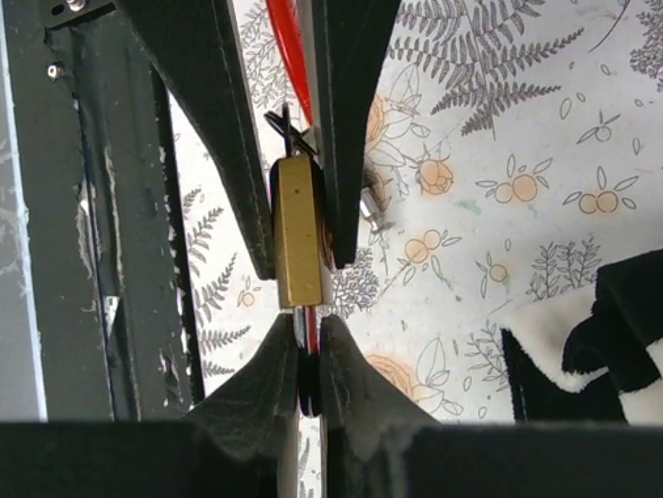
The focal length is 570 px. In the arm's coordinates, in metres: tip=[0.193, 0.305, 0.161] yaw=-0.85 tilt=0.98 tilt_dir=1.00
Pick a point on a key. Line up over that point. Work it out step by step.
Key: pixel (309, 325)
Where the gripper would land: (429, 305)
Gap right in the image ≈ 0.013 m (measured in the arm's xy plane; from this camera angle, the point appears left of the landing spot)
Gap up in the image ≈ 0.002 m
Image right, in the arm's axes = (cos(yaw), sin(yaw)) = (cos(-0.85), sin(-0.85)) = (0.660, -0.751)
Image up, in the arm's axes = (-sin(yaw), cos(yaw)) = (0.751, 0.660)
Move = gap right * image right + gap up * image up = 0.013 * (0.660, -0.751) + 0.002 * (0.751, 0.660) = (0.010, -0.008) m
New position = tip + move = (0.193, 0.305) + (0.010, -0.008) = (0.203, 0.297) m
Distance to move = sqrt(0.010^2 + (-0.008)^2) = 0.013 m
Lined up to begin with (within 0.02 m)? 0.013 < 0.02, so yes
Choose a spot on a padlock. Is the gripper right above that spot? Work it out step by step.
Padlock: pixel (300, 229)
Where the gripper would land: (429, 305)
Gap right in the image ≈ 0.011 m (measured in the arm's xy plane; from this camera angle, the point appears left of the landing spot)
Gap up in the image ≈ 0.022 m
Image right, in the arm's axes = (cos(yaw), sin(yaw)) = (cos(-0.85), sin(-0.85)) = (0.660, -0.751)
Image up, in the arm's axes = (-sin(yaw), cos(yaw)) = (0.751, 0.660)
Move = gap right * image right + gap up * image up = 0.011 * (0.660, -0.751) + 0.022 * (0.751, 0.660) = (0.024, 0.006) m
New position = tip + move = (0.193, 0.305) + (0.024, 0.006) = (0.217, 0.311) m
Distance to move = sqrt(0.024^2 + 0.006^2) = 0.025 m
Lined up (within 0.02 m)? 0.025 >= 0.02, so no
